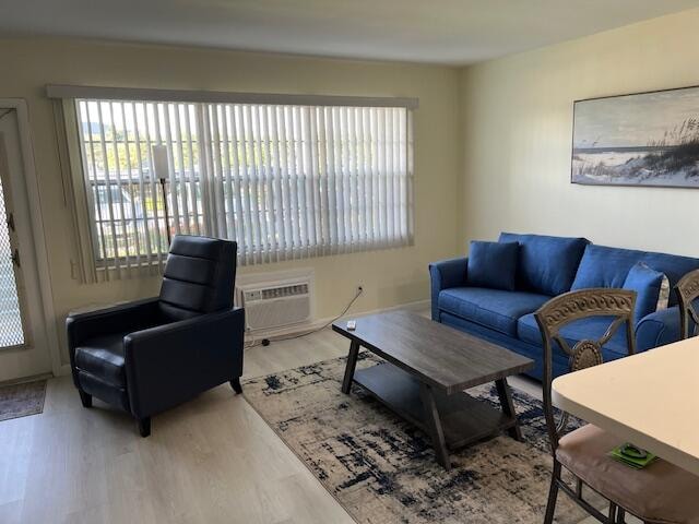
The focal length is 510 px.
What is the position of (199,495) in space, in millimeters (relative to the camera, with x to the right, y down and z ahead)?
(-695, 1078, 2354)

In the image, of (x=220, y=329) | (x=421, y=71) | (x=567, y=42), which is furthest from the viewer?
(x=421, y=71)

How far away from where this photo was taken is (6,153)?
350 centimetres

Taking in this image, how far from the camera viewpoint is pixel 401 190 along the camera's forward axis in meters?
4.95

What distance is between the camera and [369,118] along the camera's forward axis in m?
4.67

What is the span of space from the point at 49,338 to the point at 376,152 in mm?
3090

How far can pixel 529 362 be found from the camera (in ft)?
8.45

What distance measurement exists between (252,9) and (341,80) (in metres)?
1.66

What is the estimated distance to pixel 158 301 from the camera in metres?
3.51

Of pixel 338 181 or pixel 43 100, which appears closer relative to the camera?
pixel 43 100

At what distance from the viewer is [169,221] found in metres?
3.96

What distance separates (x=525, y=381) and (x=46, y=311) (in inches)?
135

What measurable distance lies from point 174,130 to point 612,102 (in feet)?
10.7

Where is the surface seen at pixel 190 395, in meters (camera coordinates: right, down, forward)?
(-0.95, 0.80, 3.04)

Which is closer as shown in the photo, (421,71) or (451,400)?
(451,400)

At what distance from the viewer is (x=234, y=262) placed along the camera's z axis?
10.6ft

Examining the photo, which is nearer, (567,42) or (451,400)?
(451,400)

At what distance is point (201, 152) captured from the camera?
401cm

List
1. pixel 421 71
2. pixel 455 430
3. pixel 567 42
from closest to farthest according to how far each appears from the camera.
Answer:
pixel 455 430
pixel 567 42
pixel 421 71

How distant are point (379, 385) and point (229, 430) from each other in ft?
3.02

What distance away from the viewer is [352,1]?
111 inches

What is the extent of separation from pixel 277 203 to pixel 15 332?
85.6 inches

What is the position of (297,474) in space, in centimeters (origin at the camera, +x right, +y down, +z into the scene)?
(-25, 104, 249)
